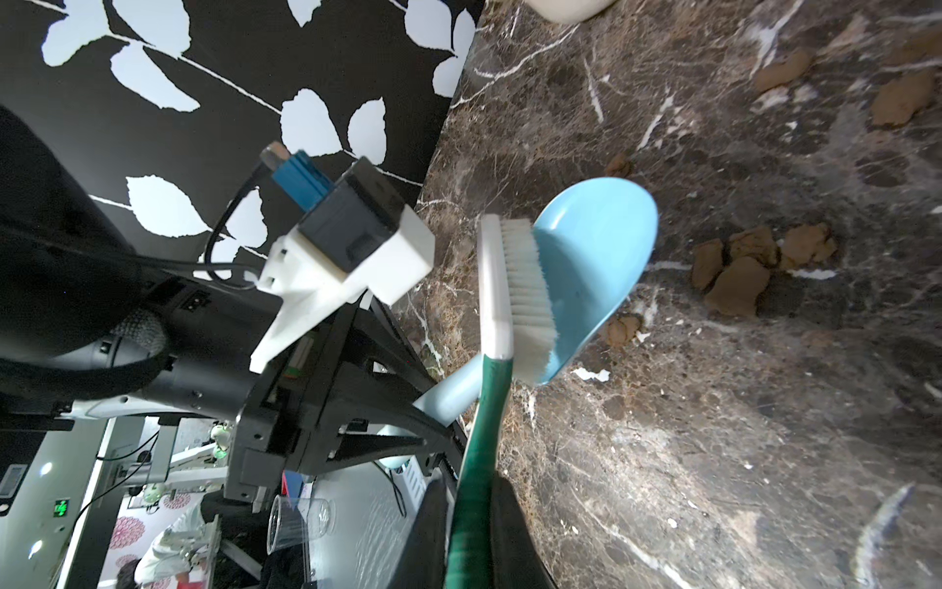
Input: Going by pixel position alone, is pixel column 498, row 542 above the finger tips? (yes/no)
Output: no
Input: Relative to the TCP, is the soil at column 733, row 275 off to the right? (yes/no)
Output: yes
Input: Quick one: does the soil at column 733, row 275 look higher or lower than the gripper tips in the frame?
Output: higher
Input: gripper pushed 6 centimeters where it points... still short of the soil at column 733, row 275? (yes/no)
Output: yes
